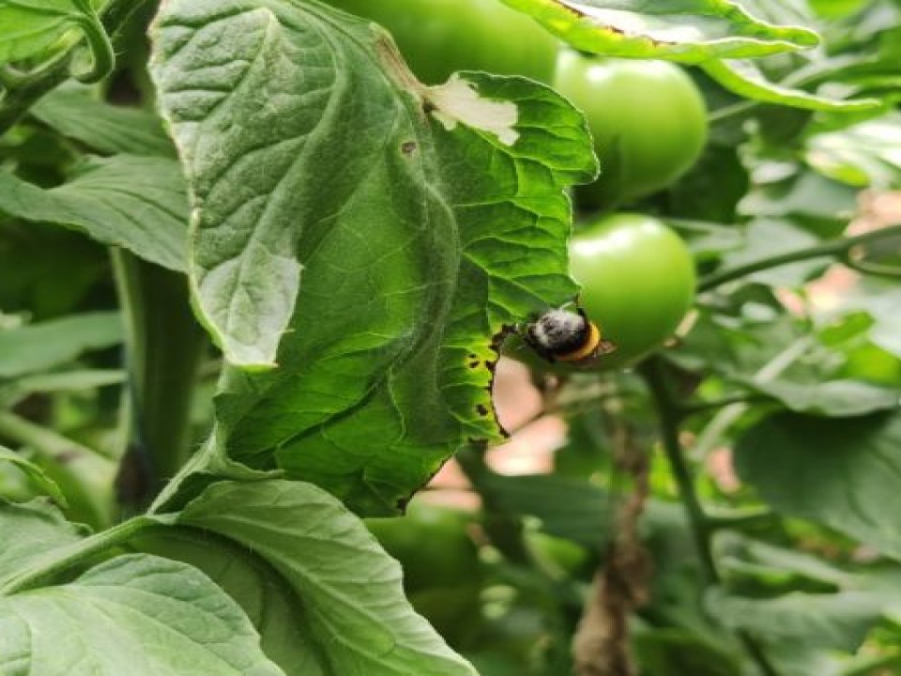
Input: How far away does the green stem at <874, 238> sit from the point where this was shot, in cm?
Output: 88.5
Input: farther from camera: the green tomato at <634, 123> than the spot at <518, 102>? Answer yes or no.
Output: yes
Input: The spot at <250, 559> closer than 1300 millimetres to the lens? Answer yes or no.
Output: yes
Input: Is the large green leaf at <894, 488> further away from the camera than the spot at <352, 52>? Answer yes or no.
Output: yes
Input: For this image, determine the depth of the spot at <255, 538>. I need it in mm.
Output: 602
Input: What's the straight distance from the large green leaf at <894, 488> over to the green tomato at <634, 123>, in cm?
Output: 19.4
